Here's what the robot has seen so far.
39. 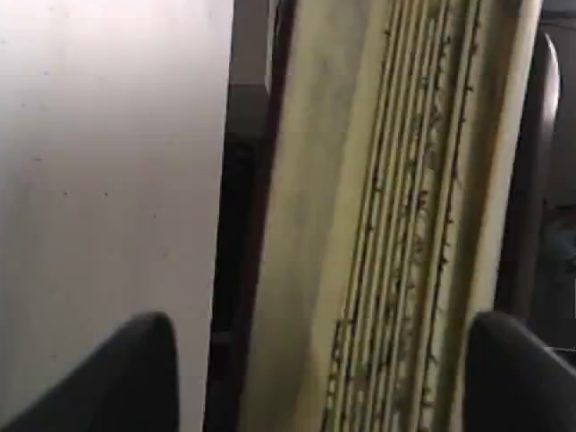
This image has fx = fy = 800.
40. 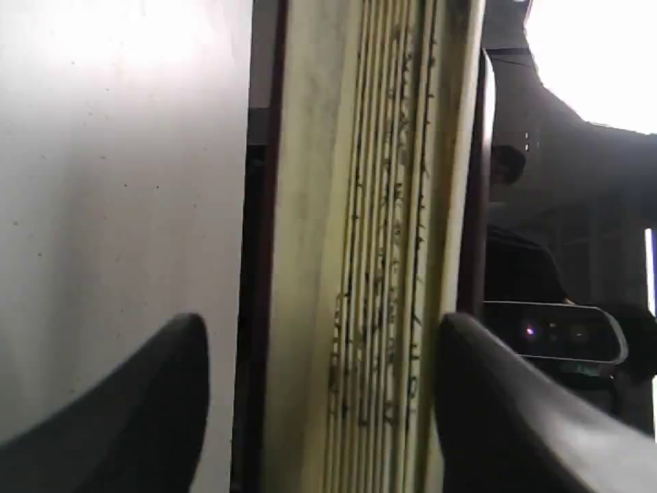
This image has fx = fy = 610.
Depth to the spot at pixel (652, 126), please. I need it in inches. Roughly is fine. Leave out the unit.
111

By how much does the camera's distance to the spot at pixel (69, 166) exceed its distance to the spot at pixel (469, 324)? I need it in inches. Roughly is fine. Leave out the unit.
4

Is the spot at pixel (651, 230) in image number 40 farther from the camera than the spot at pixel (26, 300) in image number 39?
yes

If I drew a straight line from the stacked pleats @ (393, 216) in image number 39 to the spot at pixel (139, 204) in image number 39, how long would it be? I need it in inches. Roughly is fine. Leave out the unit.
9

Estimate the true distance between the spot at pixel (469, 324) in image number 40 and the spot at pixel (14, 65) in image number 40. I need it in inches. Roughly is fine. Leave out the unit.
6

